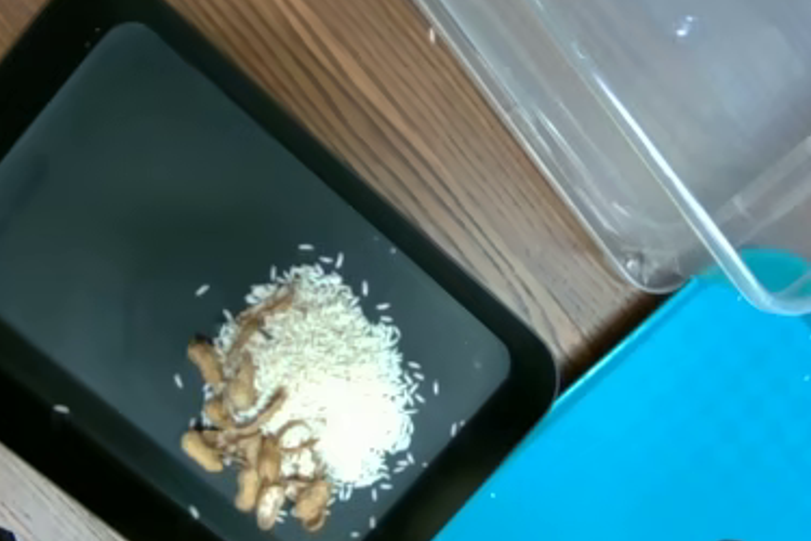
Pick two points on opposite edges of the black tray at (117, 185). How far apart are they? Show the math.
Real size ≈ 19.4 cm
Opposite edges: (59, 483), (337, 160)
Apparent size = √((337 - 59)² + (483 - 160)²) = 426 px
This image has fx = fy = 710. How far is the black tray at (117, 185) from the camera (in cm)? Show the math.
Depth = focal length · real size / apparent size = 710 · 19.4 / 426 = 32.3 cm
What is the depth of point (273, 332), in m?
0.327
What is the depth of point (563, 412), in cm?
35.5
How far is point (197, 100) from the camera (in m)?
0.322
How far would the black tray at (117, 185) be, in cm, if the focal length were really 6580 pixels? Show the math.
Depth = focal length · real size / apparent size = 6580 · 19.4 / 426 = 299.7 cm
